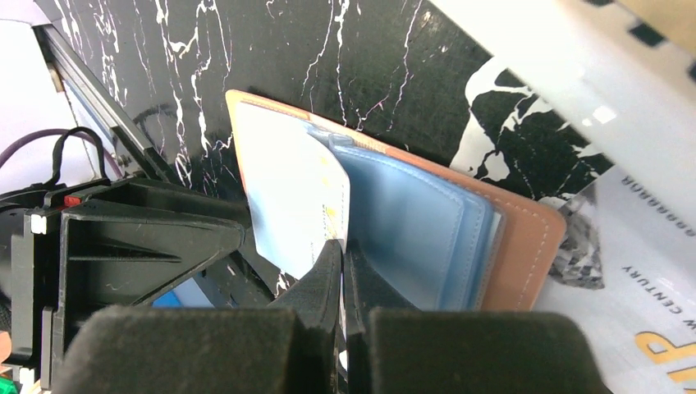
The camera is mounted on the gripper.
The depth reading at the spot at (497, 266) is one hundred seven millimetres.
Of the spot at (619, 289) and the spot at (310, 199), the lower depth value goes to the spot at (619, 289).
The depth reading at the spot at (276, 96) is one hundred sixty-two millimetres.
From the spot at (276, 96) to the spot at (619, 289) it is one hundred forty-four millimetres.
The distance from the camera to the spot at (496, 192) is one hundred one millimetres.
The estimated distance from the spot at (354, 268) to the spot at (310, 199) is fifty-nine millimetres.
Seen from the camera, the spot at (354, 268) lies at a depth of one hundred eight millimetres.
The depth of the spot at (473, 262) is one hundred nine millimetres.
